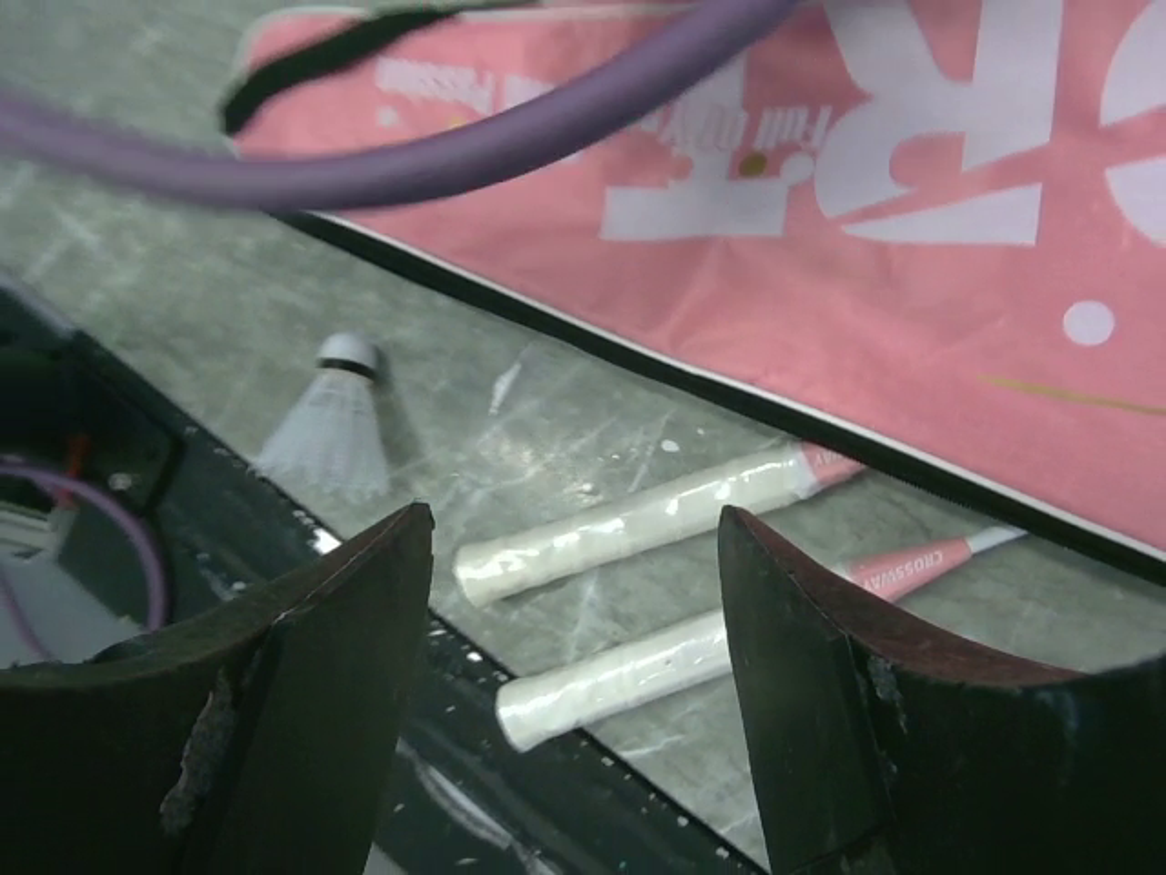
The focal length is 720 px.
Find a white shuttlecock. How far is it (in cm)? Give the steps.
Location: (325, 445)
Edges: (317, 487), (360, 336)
Apparent size = √((360 - 317)² + (487 - 336)²) = 157 px
Real size ≈ 8.3 cm
Distance from the camera = focal length × real size / apparent size = 720 × 8.3 / 157 = 38.1 cm
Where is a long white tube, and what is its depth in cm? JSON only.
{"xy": [629, 675], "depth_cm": 30.2}
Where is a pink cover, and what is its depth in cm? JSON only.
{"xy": [893, 228], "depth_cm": 26.7}
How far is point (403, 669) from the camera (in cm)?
13.0
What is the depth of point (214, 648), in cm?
7.6
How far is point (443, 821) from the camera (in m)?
0.35
